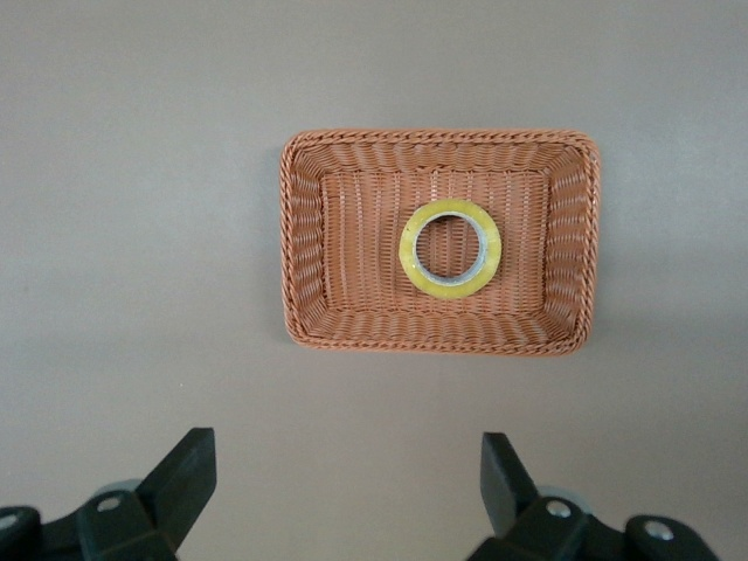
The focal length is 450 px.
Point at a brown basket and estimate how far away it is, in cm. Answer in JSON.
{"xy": [354, 186], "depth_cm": 55.3}
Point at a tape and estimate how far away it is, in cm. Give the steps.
Pixel: (463, 285)
Edge pixels: (400, 248), (500, 248)
Size in pixels = 500 - 400 = 100 px
Physical size ~ 11.2 cm
Depth = focal length * physical size / size in pixels = 450 * 11.2 / 100 = 50.4 cm
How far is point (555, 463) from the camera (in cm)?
58.5
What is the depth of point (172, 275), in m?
0.590
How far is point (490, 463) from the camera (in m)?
0.137
